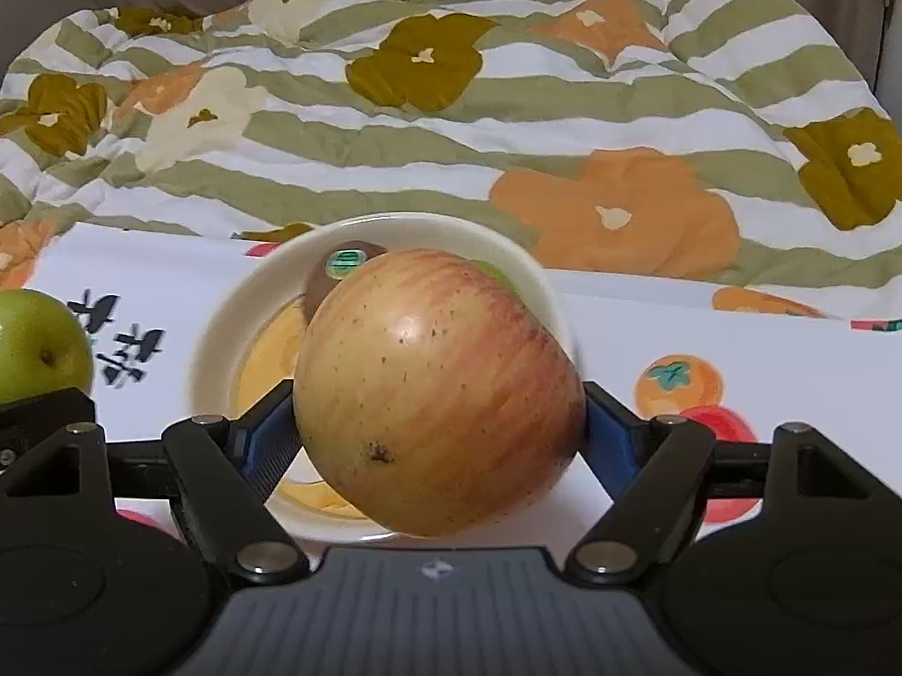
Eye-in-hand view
* **width (the large red-yellow apple @ (436, 404)):** 5.2 centimeters
* **viewer distance to the green apple @ (20, 344):** 14.1 centimeters
